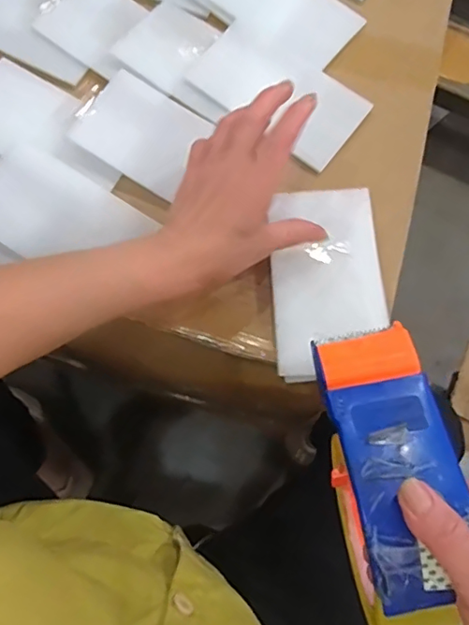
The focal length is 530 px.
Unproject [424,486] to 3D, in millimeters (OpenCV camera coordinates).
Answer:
(92, 84, 264)

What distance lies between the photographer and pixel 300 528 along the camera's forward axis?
1.720ft

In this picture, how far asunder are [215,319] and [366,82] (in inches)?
9.81

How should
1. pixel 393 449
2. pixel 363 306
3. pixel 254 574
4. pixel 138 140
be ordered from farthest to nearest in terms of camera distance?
pixel 254 574, pixel 138 140, pixel 363 306, pixel 393 449

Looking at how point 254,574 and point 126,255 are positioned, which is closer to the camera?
point 126,255

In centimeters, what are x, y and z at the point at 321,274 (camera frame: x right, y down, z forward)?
(6.4, -2.8, 39.1)

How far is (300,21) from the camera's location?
0.466m

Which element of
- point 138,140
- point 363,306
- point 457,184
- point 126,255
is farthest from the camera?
point 457,184

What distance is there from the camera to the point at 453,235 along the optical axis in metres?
1.048

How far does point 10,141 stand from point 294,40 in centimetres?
25.8

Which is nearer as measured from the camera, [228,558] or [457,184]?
[228,558]

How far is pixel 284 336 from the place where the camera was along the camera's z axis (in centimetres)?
38.2

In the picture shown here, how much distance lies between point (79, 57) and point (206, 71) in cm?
11.6

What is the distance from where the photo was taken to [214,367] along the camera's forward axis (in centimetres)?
42.8

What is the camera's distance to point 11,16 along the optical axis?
46.4cm

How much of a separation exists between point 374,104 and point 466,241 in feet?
2.235

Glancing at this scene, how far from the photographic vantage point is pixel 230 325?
39.3 centimetres

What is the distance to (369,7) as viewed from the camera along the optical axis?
0.482 meters

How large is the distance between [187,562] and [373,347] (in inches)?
7.05

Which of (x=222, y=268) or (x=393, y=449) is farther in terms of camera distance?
(x=222, y=268)

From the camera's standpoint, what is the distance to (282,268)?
392mm

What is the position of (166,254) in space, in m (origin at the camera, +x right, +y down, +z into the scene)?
(-0.042, -0.036, 0.325)

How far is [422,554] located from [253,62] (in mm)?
389
